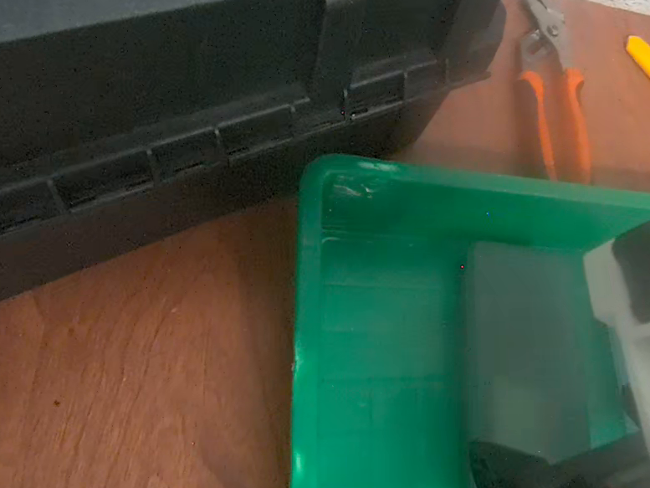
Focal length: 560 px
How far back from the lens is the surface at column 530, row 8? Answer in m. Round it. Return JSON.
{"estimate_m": 0.45}

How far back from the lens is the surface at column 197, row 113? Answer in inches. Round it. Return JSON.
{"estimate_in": 9}

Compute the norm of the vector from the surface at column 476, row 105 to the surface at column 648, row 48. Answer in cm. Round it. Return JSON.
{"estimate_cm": 20}

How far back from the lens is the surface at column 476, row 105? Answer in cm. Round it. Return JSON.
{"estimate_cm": 41}

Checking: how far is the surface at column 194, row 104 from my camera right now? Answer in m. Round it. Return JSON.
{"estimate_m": 0.23}

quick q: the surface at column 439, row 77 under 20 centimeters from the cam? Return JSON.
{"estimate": false}

